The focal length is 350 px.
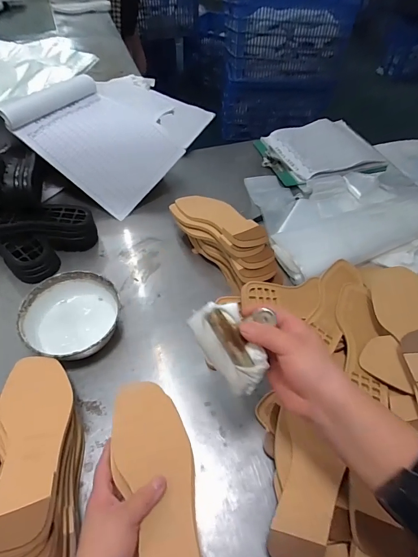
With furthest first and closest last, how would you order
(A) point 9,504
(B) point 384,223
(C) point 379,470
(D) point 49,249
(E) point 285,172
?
1. (E) point 285,172
2. (B) point 384,223
3. (D) point 49,249
4. (A) point 9,504
5. (C) point 379,470

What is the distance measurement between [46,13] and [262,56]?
0.92 meters

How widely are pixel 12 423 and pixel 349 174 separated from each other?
0.81 metres

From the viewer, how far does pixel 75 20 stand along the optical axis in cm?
129.0

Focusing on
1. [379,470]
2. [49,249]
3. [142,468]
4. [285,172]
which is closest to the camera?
[379,470]

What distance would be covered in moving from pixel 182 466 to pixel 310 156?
74.5 centimetres

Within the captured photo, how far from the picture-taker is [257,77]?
5.379 feet

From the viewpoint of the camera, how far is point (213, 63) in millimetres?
2090

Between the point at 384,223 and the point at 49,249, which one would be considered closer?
the point at 49,249

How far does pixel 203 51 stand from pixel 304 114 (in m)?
0.84

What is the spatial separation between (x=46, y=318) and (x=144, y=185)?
1.124 feet

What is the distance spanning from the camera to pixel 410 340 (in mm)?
473

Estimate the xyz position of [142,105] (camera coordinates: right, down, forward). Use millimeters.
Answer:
(-142, -369, 740)

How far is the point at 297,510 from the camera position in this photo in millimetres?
409

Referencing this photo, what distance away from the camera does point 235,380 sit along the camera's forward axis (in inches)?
14.03

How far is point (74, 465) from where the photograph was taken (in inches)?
17.44

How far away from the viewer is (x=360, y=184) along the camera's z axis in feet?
2.61

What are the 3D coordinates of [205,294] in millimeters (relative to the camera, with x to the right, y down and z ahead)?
(-6, 29, 645)

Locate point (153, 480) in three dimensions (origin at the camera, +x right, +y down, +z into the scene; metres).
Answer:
(-0.061, 0.225, 0.387)

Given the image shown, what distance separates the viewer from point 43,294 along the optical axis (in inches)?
22.52

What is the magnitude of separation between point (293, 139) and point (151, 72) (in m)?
1.37

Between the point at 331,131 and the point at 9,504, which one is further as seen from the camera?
the point at 331,131

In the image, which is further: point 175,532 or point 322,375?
point 175,532
